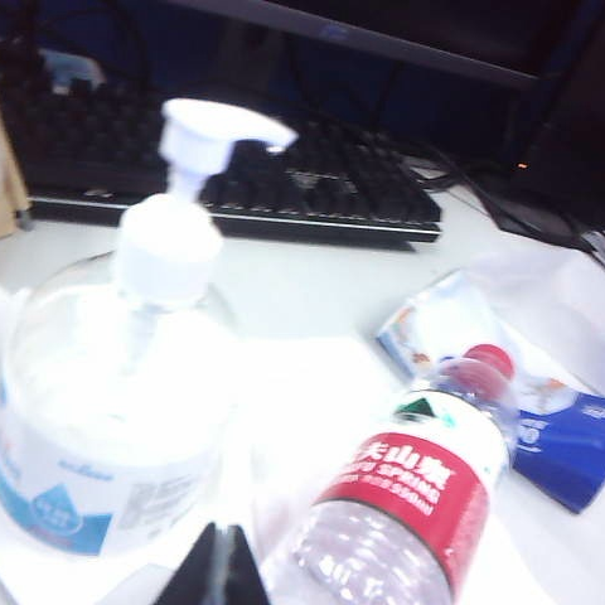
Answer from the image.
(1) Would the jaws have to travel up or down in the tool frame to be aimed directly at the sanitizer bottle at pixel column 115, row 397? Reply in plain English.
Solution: For pointing at the sanitizer bottle at pixel column 115, row 397, the required vertical shift in the gripper frame is down.
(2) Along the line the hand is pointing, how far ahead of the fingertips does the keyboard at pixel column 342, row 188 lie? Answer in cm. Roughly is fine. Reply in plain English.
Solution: Along the tool axis, the keyboard at pixel column 342, row 188 sits beyond the tool tip by 40 centimeters.
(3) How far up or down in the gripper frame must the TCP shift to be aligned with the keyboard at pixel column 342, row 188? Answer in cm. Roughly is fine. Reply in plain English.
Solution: The up/down move of the end effector in its own frame that lines it up with the keyboard at pixel column 342, row 188 is 7 centimeters down.
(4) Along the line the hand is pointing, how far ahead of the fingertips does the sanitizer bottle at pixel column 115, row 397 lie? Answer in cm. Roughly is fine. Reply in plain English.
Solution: Along the tool axis, the sanitizer bottle at pixel column 115, row 397 sits beyond the tool tip by 7 centimeters.
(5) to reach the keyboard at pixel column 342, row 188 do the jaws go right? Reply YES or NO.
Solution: YES
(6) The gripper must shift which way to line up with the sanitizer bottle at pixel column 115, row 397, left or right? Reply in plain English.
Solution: In the photo, the sanitizer bottle at pixel column 115, row 397 is found to the left of the gripper.
